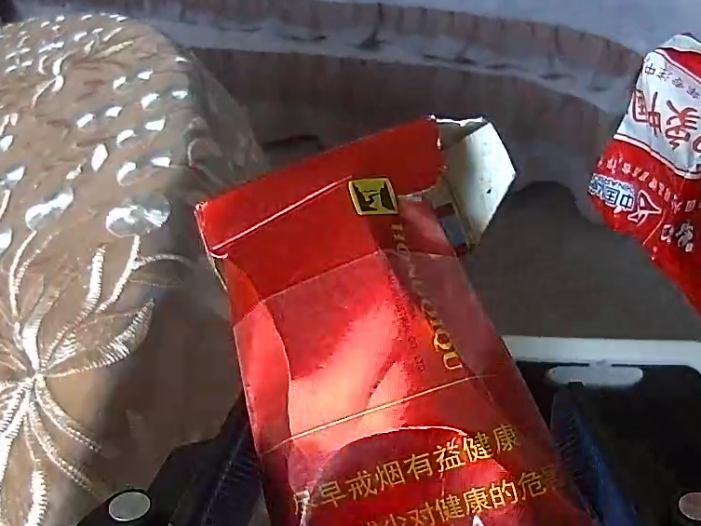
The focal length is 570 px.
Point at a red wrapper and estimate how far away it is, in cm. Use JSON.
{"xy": [404, 443], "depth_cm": 8.4}
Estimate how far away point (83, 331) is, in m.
0.15
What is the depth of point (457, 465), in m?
0.08
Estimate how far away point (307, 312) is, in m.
0.10
